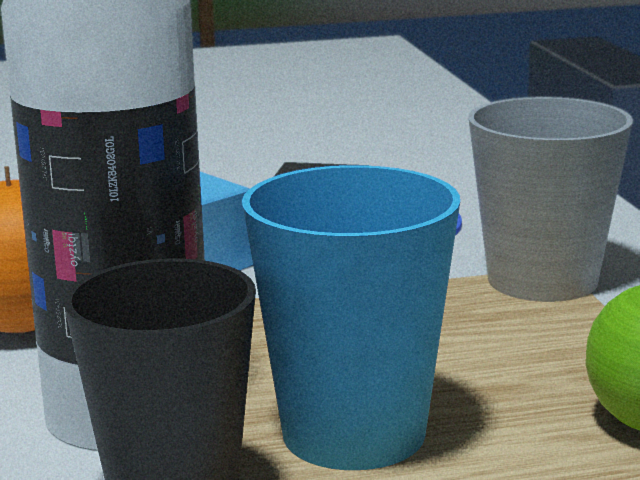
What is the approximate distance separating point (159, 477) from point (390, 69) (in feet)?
2.564

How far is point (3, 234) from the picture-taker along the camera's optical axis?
63.5 cm

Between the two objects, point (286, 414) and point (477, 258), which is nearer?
point (286, 414)

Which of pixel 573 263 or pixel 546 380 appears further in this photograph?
pixel 573 263

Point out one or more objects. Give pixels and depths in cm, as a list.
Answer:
- cup [352, 305]: 50.3 cm

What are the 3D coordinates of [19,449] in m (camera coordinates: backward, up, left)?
(-0.563, -0.091, 0.130)

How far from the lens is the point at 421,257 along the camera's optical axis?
0.504 m

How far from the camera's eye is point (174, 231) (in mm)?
538

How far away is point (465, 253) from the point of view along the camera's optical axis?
0.771 metres

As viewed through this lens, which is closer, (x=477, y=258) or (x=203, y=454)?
(x=203, y=454)

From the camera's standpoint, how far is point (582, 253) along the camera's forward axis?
0.689m

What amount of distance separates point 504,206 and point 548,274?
44 millimetres

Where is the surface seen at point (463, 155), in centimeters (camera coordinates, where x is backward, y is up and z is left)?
(-95.6, 6.2, -10.5)

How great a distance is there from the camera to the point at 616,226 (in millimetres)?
809

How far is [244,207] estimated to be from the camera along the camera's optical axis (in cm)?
52.2

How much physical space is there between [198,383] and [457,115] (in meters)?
0.628

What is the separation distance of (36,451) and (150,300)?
94mm

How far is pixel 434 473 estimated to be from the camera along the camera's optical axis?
1.760 ft
